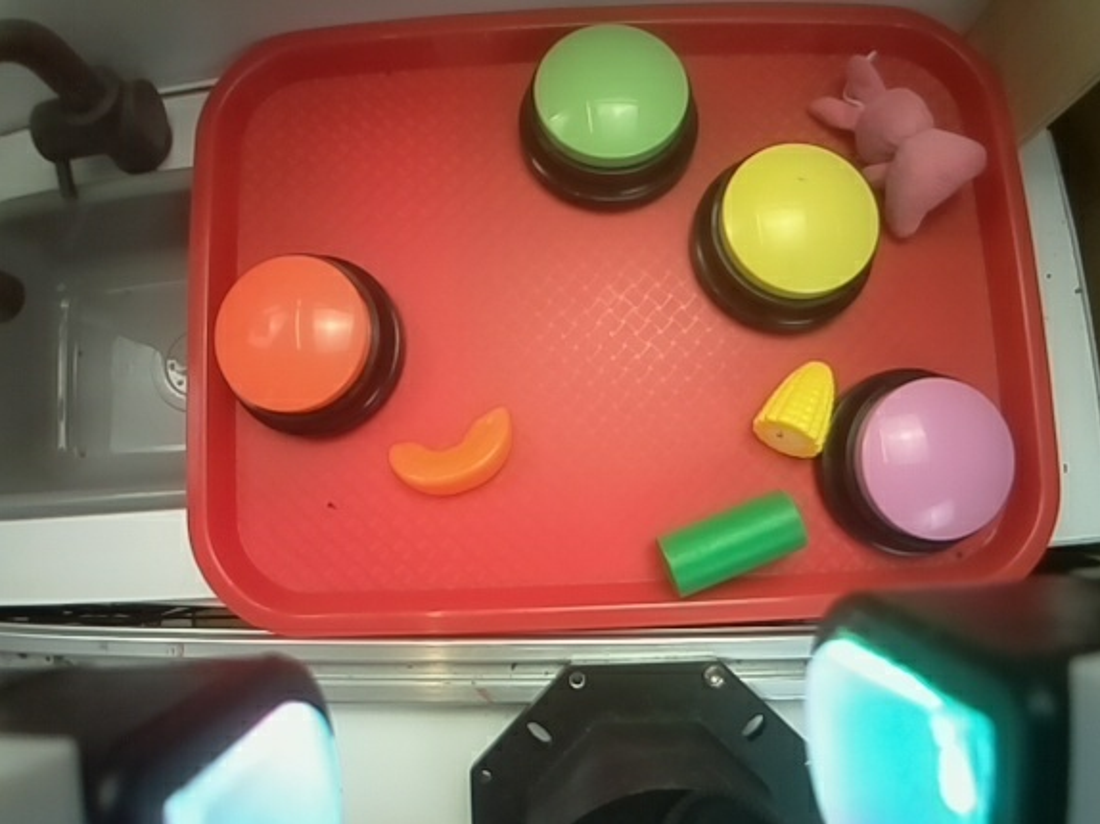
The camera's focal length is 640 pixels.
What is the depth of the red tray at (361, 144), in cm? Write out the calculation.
Actual size ~ 40.4 cm
Opposite edges: (190, 338), (1036, 299)
Apparent size = sqrt((1036 - 190)**2 + (338 - 299)**2) = 847 px
Depth = focal length * actual size / apparent size = 640 * 40.4 / 847 = 30.5 cm
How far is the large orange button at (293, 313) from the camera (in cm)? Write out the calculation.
Actual size ~ 6.9 cm
Opposite edges: (293, 255), (293, 412)
Apparent size = 412 - 255 = 157 px
Depth = focal length * actual size / apparent size = 640 * 6.9 / 157 = 28.1 cm
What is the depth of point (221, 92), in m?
0.297
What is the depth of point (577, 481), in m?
0.298
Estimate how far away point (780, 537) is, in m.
0.276
